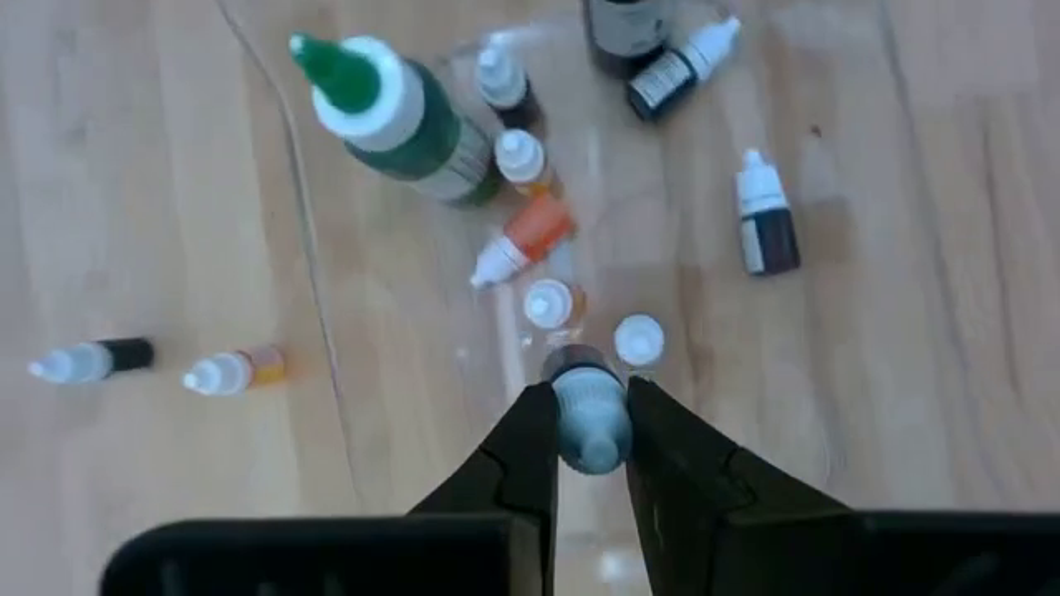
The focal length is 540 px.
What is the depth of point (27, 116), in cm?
27.4
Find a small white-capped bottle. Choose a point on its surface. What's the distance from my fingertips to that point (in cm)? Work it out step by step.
Where the fingertips would meet: at (584, 397), depth ≈ 11.0 cm
Small white-capped bottle: at (770, 257), depth ≈ 19.3 cm
Ahead = object depth - fingertip depth = 19.3 - 11.0 = 8.3 cm
Right of the fingertips ≈ 7.6 cm
Down from the fingertips ≈ -3.6 cm
Distance = sqrt(ahead^2 + right^2 + down^2) = sqrt(8.3^2 + 7.6^2 + (-3.6)^2) = 11.8 cm
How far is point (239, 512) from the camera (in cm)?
25.8
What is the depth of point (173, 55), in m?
0.257
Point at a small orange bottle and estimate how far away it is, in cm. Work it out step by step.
Location: (539, 225)
Edges: (479, 287), (562, 204)
Span in the image = sqrt((562 - 479)^2 + (287 - 204)^2) = 117 px
True span ≈ 4.8 cm
Depth = focal length * true span / span in the image = 540 * 4.8 / 117 = 22.2 cm
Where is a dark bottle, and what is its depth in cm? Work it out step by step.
Location: (626, 24)
Edges: (588, 39), (666, 39)
Span in the image = 666 - 588 = 78 px
True span ≈ 2.9 cm
Depth = focal length * true span / span in the image = 540 * 2.9 / 78 = 20.1 cm
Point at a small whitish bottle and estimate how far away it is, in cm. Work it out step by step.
Location: (234, 371)
Edges: (231, 352), (236, 393)
Span in the image = sqrt((236 - 231)^2 + (393 - 352)^2) = 41 px
True span ≈ 1.8 cm
Depth = focal length * true span / span in the image = 540 * 1.8 / 41 = 23.7 cm
